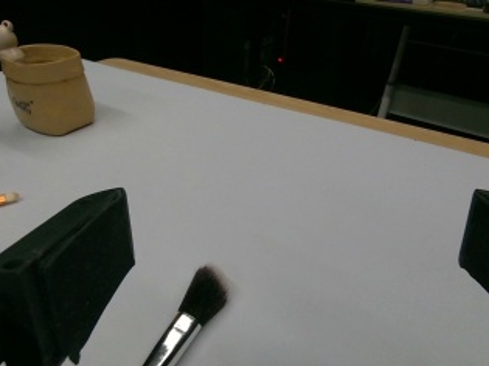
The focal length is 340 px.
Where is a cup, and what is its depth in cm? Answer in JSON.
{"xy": [48, 93], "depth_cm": 33.5}
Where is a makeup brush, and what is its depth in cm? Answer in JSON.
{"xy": [204, 298], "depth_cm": 18.7}
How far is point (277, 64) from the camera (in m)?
2.008
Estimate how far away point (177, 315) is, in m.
0.183
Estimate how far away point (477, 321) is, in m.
0.199
